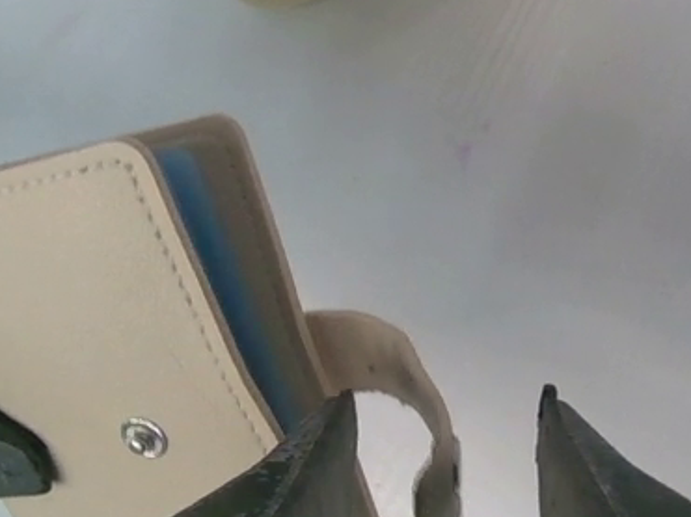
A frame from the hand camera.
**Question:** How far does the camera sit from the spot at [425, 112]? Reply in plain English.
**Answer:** About 29.4 cm.

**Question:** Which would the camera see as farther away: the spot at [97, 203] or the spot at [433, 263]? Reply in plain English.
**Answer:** The spot at [433, 263], by depth.

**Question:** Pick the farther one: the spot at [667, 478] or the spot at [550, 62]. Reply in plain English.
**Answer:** the spot at [550, 62]

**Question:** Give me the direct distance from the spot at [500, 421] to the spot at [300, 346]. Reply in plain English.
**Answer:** 12.8 cm

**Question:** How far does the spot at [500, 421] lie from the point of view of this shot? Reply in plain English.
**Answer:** Close to 25.7 cm.

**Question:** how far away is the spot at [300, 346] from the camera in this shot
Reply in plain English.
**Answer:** The spot at [300, 346] sits about 15.0 cm away.

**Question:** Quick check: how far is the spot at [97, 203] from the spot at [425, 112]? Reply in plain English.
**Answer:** It's about 18.1 cm.

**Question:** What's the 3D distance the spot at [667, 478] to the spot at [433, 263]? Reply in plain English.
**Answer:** Around 10.7 cm.

